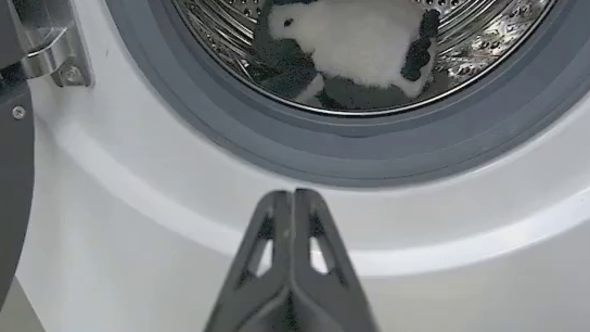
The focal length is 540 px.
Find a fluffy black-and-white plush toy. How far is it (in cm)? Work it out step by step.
Position in the image: (345, 40)
Edge pixels: (255, 33), (434, 63)
Span in pixels = sqrt((434 - 255)**2 + (63 - 33)**2) = 181 px
Real span ~ 21.6 cm
Depth = focal length * real span / span in pixels = 540 * 21.6 / 181 = 64.4 cm
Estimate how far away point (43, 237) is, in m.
0.462
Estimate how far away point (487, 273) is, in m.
0.457
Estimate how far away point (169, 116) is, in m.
0.402
